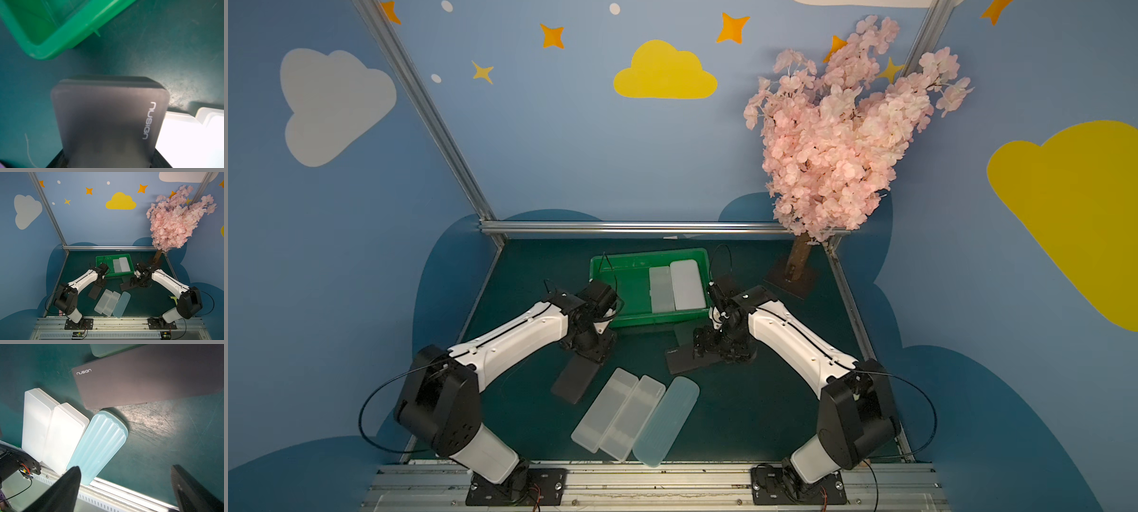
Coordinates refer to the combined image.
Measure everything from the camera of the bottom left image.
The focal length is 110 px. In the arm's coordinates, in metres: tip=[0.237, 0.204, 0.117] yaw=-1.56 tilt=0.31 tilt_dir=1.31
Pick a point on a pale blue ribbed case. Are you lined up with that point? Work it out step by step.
Pale blue ribbed case: at (100, 441)
Spot straight below the gripper: (142, 419)
Gap right in the picture ~ -0.076 m
Gap up in the picture ~ -0.046 m
Picture right, in the arm's axes = (cos(yaw), sin(yaw)) = (cos(-1.56), sin(-1.56)) = (0.011, -1.000)
Picture up, in the arm's axes = (-sin(yaw), cos(yaw)) = (1.000, 0.011)
Move = gap right * picture right + gap up * picture up = -0.076 * (0.011, -1.000) + (-0.046) * (1.000, 0.011) = (-0.047, 0.075) m
Goal = tip + move = (0.237, 0.204) + (-0.047, 0.075) = (0.190, 0.279) m
Distance to move = sqrt((-0.047)**2 + 0.075**2) = 0.089 m
Lined up (within 0.02 m)? 0.089 >= 0.02, so no
